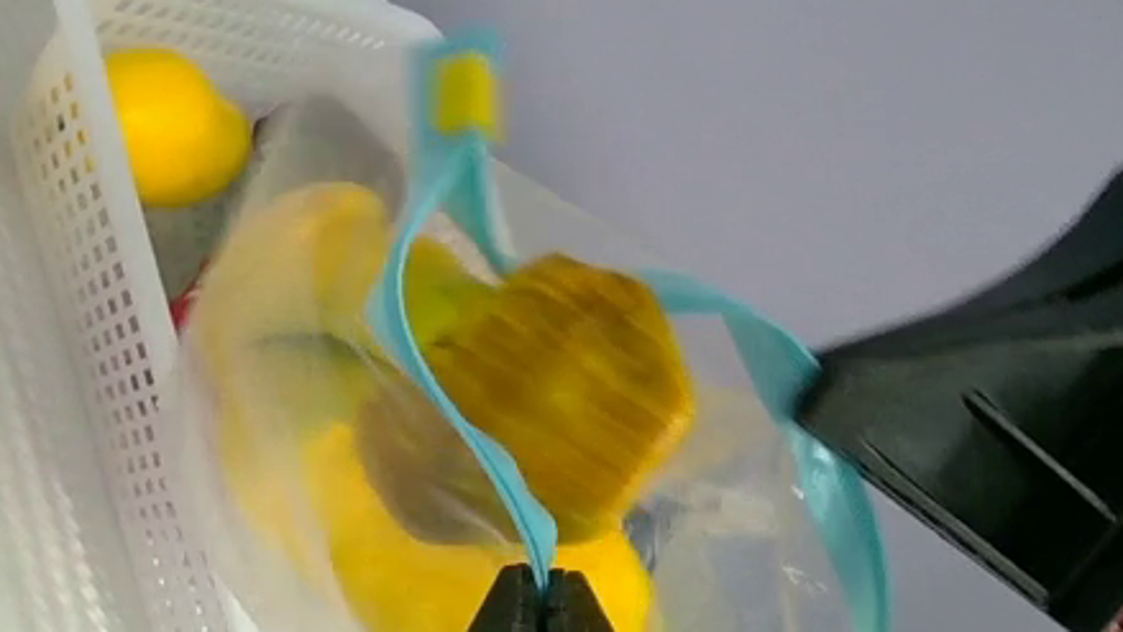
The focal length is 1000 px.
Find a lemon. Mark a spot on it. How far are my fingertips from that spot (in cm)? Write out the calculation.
Where the fingertips would meet: pixel (548, 586), depth ≈ 14.9 cm
Lemon: pixel (185, 129), depth ≈ 42.2 cm
Ahead = object depth - fingertip depth = 42.2 - 14.9 = 27.3 cm
Right of the fingertips ≈ -15.8 cm
Down from the fingertips ≈ -15.9 cm
Straight-line distance = sqrt(ahead^2 + right^2 + down^2) = sqrt(27.3^2 + (-15.8)^2 + (-15.9)^2) = 35.3 cm
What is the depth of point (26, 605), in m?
0.403
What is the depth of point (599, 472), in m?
0.159
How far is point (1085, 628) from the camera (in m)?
0.206
